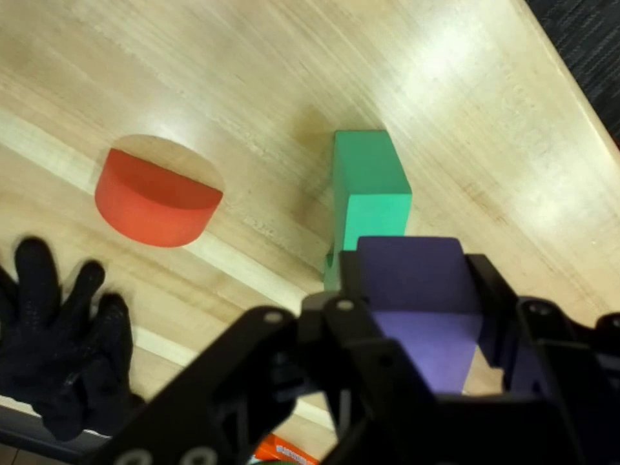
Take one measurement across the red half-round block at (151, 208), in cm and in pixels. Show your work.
Physical span ≈ 5.3 cm
Edges: (138, 242), (167, 170)
Span in pixels = √((167 − 138)² + (242 − 170)²) = 78 px
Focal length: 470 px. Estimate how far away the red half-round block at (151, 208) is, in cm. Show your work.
Distance = focal length × physical span / span in pixels = 470 × 5.3 / 78 = 31.9 cm
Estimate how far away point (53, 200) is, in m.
0.34
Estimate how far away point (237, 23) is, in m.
0.27
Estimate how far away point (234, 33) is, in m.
0.28
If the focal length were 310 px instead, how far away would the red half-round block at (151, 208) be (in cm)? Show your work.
Distance = focal length × physical span / span in pixels = 310 × 5.3 / 78 = 21.1 cm
